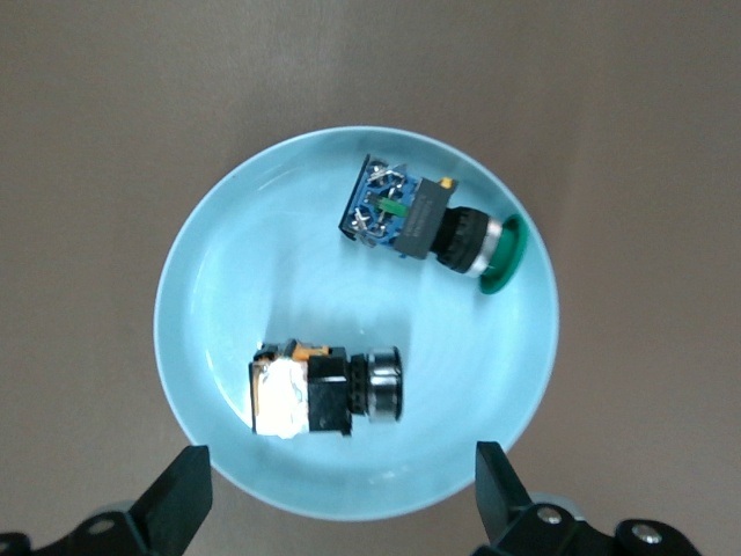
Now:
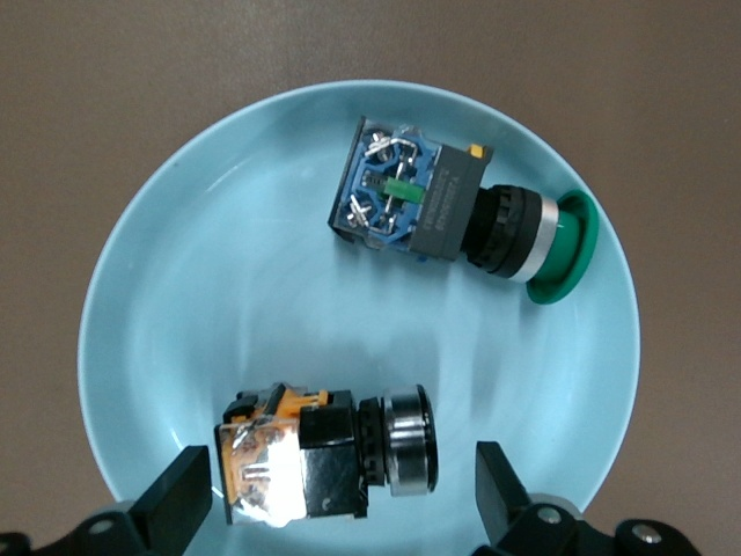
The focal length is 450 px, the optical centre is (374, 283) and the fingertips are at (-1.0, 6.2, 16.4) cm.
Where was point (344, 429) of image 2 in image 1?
[339, 372]
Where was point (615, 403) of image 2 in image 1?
[537, 370]
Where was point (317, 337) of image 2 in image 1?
[323, 306]
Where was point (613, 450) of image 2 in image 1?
[533, 404]
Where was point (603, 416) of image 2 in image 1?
[528, 379]
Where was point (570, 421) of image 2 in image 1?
[504, 381]
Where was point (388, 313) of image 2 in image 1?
[376, 293]
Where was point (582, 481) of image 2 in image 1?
[509, 427]
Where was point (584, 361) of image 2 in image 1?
[517, 338]
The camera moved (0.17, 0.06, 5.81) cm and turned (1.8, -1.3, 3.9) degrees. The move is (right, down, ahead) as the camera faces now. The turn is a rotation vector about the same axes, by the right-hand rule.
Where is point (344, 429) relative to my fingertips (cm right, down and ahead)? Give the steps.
Same point in image 1: (339, 372)
Lens distortion: small
Without the rotation = (339, 372) rotated by (-1.8, 1.3, -3.9) degrees = (356, 388)
Disparity in y = 388 - 429 = -41 px
Pixels from centre = 388 - 283 = 105 px
Depth = (focal length · move down - pixels from centre · move ahead) / disparity = (450 · 0.06 - 105 · 5.81) / (-41) = (27 - 610.05) / (-41) = -583.05 / (-41) = 14.2 cm
Right of the camera = (x - centre x) · depth / focal length = (344 - 374) · 14.2 / 450 = -0.9 cm
Down from the camera = (y - centre y) · depth / focal length = (429 - 283) · 14.2 / 450 = 4.6 cm
Offset = (right, down, depth) - fingertips = (-0.9, 4.6, 14.2) - (-1.0, 6.2, 16.4) = (0.1, -1.6, -2.2) cm
Between the fingers? maybe
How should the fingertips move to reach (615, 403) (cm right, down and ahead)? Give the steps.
Same point in image 1: (537, 370)
Lens distortion: small
Without the rotation = (537, 370) rotated by (-1.8, 1.3, -3.9) degrees = (556, 374)
Disparity in x = 556 - 615 = -59 px
Pixels from centre = 556 - 374 = 182 px
Depth = (focal length · move right - pixels from centre · move ahead) / disparity = (450 · 0.17 - 182 · 5.81) / (-59) = (76.5 - 1057.42) / (-59) = -980.92 / (-59) = 16.6 cm
Right of the camera = (x - centre x) · depth / focal length = (615 - 374) · 16.6 / 450 = 8.9 cm
Down from the camera = (y - centre y) · depth / focal length = (403 - 283) · 16.6 / 450 = 4.4 cm
Offset = (right, down, depth) - fingertips = (8.9, 4.4, 16.6) - (-1.0, 6.2, 16.4) = (9.9, -1.8, 0.2) cm
Between the fingers? no
